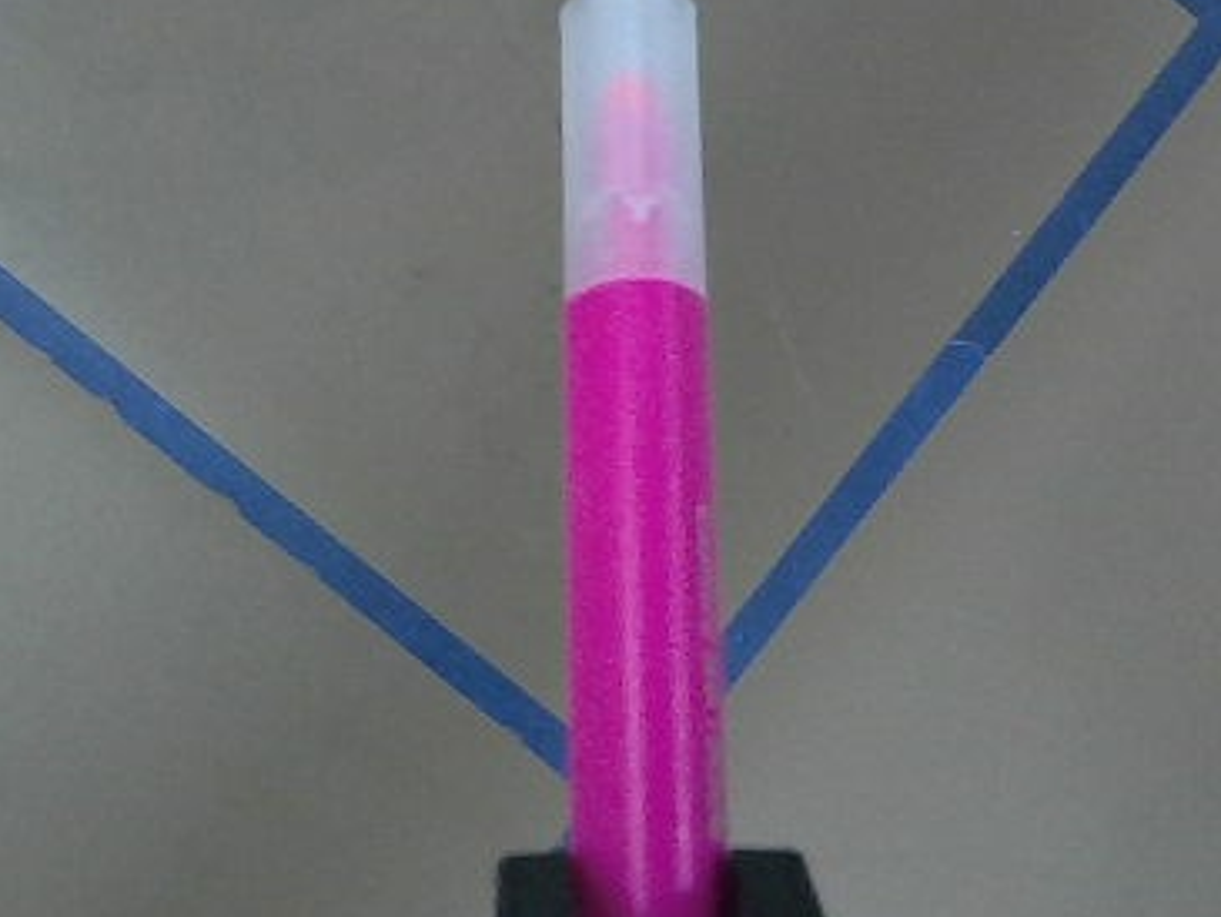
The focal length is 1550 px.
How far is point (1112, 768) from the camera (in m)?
0.397
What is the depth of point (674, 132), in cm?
16.7
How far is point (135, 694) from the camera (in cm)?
39.1
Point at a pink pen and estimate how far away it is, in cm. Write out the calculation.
Position in the image: (637, 232)
Edges: (569, 586), (713, 581)
Apparent size = sqrt((713 - 569)**2 + (586 - 581)**2) = 144 px
True size ~ 1.4 cm
Depth = focal length * true size / apparent size = 1550 * 1.4 / 144 = 15.1 cm
